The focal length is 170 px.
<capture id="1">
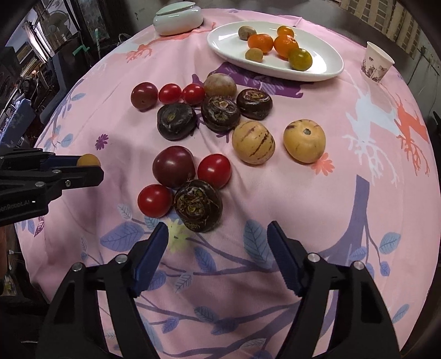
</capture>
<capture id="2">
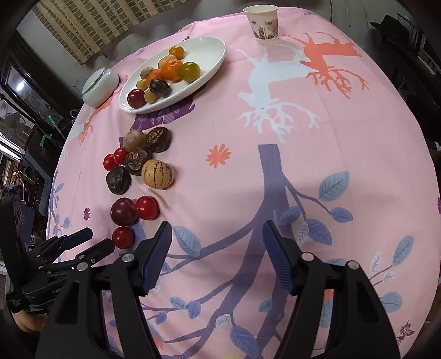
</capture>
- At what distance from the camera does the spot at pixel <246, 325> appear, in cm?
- Roughly 13.2 cm from the viewpoint.
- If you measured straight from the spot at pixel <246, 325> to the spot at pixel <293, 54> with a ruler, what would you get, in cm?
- It comes to 41.4 cm.
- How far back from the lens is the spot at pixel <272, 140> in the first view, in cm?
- Close to 14.2 cm.
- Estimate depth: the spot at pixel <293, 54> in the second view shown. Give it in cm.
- Depth: 22.6 cm.
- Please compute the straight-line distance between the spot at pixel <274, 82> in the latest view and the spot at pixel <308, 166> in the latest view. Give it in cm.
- My estimate is 14.7 cm.
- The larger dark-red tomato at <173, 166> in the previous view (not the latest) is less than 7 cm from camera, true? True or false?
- False.
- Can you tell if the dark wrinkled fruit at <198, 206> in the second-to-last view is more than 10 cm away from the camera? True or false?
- True.
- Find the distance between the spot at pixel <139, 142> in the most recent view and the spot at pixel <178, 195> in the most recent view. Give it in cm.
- Best guess: 11.2 cm.
